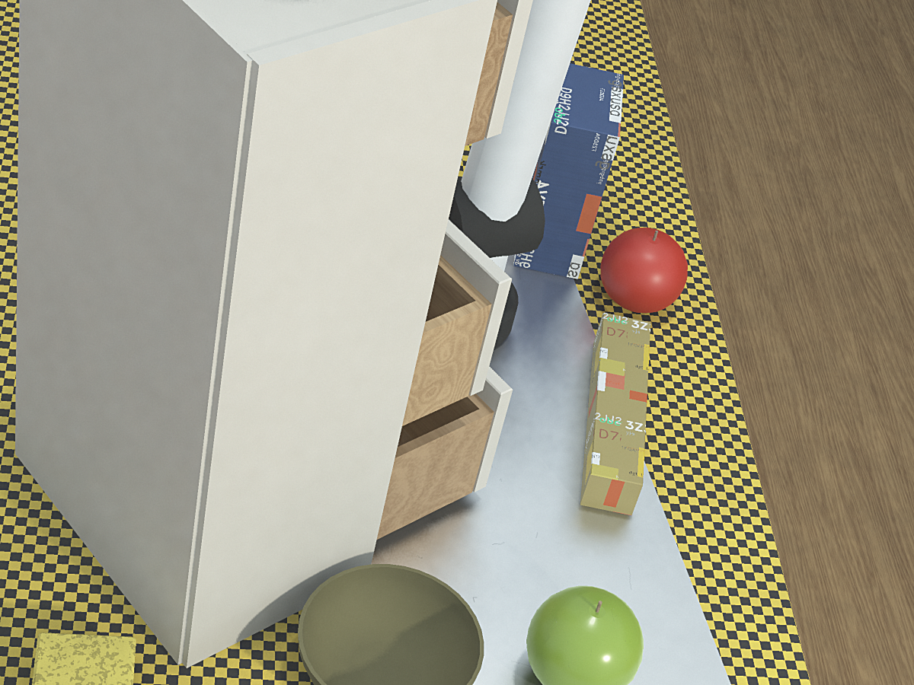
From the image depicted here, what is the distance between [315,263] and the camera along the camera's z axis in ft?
3.428

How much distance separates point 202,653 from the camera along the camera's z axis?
1255 millimetres

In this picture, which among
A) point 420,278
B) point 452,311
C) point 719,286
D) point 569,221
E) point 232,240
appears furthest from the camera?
point 719,286

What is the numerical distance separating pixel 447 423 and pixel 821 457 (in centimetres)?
144.9

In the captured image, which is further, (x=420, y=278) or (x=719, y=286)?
(x=719, y=286)

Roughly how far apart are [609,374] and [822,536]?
1.199 metres

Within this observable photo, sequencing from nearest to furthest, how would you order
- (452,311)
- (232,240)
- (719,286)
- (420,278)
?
(232,240) → (420,278) → (452,311) → (719,286)

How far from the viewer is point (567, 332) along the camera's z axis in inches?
62.31

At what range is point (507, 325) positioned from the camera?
154.0 cm

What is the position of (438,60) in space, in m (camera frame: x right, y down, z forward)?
(-0.010, -0.158, 0.997)

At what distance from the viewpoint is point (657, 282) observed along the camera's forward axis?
1572mm

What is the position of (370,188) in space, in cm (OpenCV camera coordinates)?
(-5.0, -9.0, 103.2)

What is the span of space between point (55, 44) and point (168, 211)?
13.5 centimetres

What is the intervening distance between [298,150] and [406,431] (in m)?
0.506

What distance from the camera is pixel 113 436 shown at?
1.206 meters

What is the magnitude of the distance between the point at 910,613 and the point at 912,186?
3.415ft

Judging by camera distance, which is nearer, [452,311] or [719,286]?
[452,311]

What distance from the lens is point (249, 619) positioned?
1267 mm

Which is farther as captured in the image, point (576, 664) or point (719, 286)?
point (719, 286)

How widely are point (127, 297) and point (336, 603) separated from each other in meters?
0.304

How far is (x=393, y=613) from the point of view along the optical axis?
1.307 meters

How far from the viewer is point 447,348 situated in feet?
4.073

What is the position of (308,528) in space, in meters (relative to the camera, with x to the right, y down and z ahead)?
(-0.104, 0.130, 1.238)
